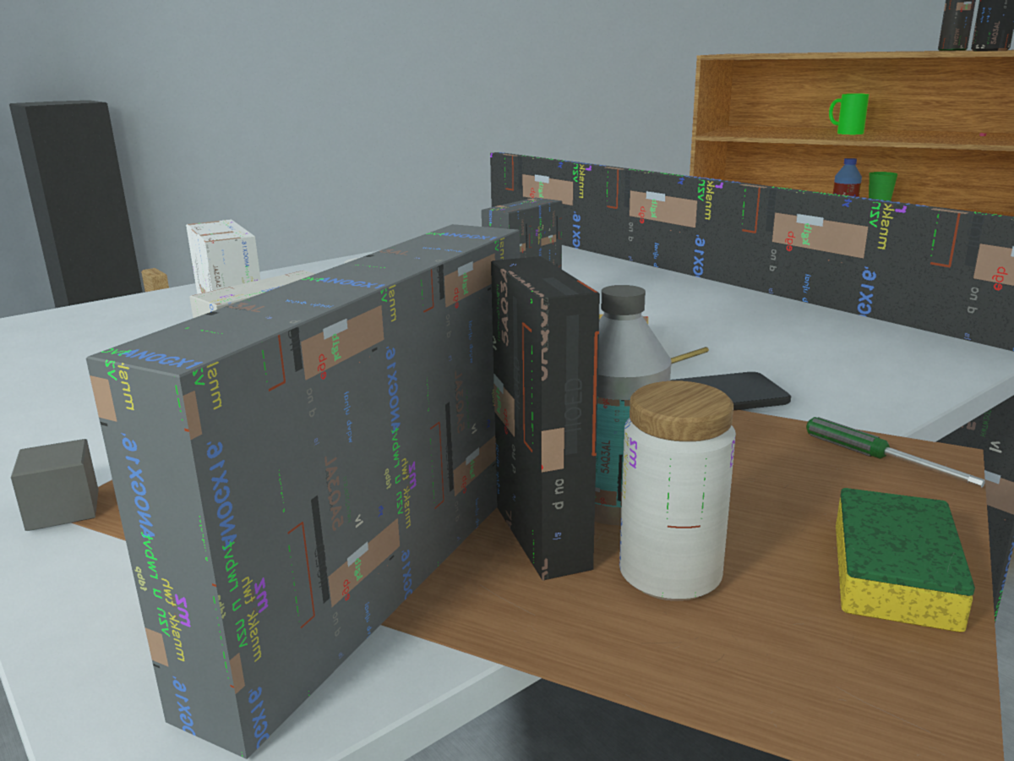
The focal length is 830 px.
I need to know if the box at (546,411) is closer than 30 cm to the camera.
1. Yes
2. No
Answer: 2.
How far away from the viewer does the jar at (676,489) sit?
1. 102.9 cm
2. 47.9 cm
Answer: 2.
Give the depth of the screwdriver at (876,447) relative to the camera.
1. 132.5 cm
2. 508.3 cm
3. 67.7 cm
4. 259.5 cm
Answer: 3.
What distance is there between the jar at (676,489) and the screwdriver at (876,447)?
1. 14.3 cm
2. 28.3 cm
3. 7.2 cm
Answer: 2.
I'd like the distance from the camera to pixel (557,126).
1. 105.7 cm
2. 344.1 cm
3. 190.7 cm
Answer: 2.
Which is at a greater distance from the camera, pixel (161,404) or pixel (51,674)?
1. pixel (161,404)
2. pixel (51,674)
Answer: 2.
